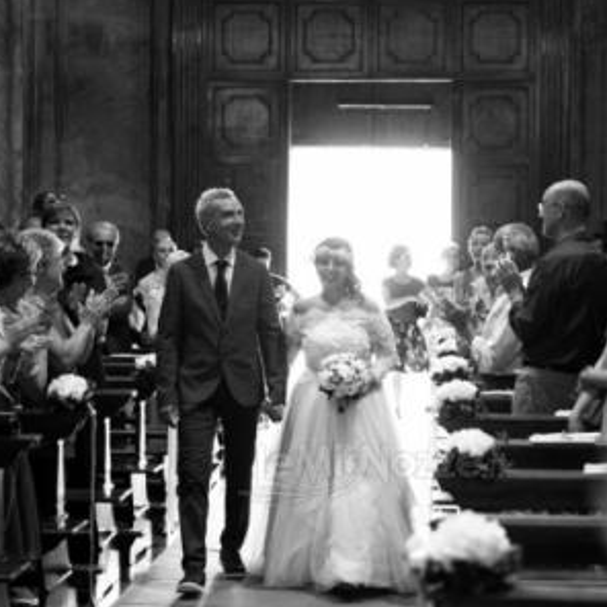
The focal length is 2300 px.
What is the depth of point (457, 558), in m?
5.18
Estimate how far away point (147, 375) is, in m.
14.20
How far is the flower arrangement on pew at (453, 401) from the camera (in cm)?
1061.7
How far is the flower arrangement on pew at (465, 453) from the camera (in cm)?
801.6
